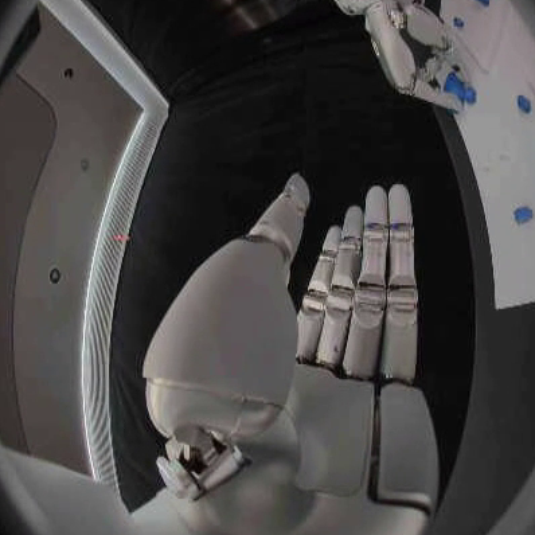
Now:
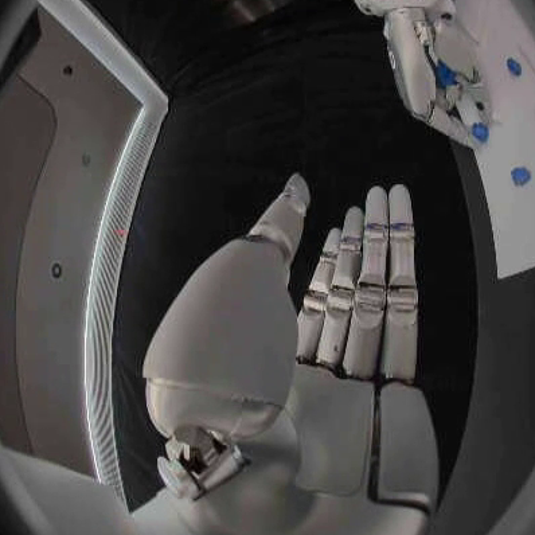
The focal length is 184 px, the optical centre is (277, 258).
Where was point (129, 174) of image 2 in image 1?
[129, 178]
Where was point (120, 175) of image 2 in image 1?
[120, 179]
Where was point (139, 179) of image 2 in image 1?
[139, 184]
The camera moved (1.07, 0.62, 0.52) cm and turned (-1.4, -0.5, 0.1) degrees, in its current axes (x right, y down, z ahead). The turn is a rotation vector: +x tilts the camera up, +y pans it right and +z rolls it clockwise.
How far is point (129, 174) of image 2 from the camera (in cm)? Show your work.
Match in image 1: (129, 178)
Lens distortion: too large to triangulate
Estimated depth ≈ 119.0 cm
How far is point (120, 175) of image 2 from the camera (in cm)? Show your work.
Match in image 1: (120, 179)
Lens distortion: too large to triangulate
Estimated depth ≈ 113.1 cm
